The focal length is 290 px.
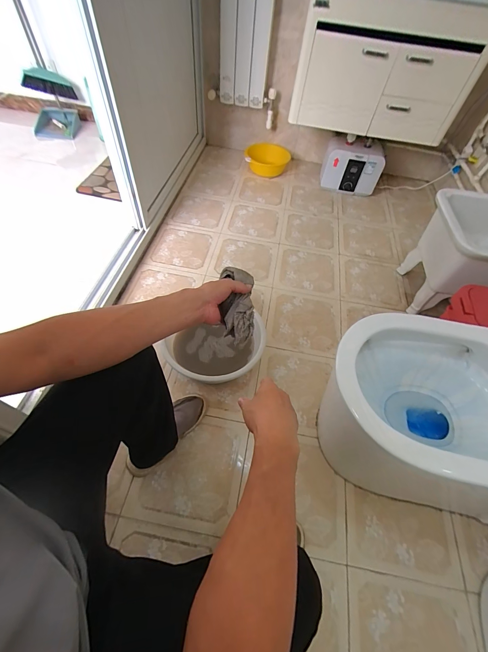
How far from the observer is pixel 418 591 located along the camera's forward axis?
711 millimetres

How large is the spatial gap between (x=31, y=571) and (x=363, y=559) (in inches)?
30.90

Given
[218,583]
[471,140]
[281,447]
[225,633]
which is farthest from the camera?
[471,140]

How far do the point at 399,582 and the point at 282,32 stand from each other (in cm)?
217.7

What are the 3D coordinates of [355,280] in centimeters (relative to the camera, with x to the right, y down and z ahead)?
(51.2, -20.7, 131.0)

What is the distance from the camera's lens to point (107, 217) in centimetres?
155.6

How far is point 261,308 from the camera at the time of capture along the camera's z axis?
3.892 ft

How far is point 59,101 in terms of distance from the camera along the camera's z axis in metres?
1.699

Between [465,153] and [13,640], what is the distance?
2.178 m

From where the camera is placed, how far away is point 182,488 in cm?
79.8

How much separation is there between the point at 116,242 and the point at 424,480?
176.4cm

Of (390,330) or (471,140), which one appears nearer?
(390,330)

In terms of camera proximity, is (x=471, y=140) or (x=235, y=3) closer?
(x=235, y=3)

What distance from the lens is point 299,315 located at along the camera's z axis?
118.8cm

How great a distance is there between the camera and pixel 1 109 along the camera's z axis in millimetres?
1819

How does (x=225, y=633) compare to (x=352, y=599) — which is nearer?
(x=225, y=633)

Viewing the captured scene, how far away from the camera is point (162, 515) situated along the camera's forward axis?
2.491ft

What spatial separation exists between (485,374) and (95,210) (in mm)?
1812

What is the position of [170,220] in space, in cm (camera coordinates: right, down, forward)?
(-36.5, -52.6, 142.6)

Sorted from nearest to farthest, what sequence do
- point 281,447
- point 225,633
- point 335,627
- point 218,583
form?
point 225,633
point 218,583
point 281,447
point 335,627

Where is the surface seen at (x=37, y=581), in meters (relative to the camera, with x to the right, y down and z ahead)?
(-0.201, 0.248, 0.278)

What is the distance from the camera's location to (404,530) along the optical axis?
2.565 ft

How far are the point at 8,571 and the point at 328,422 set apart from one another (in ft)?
2.422
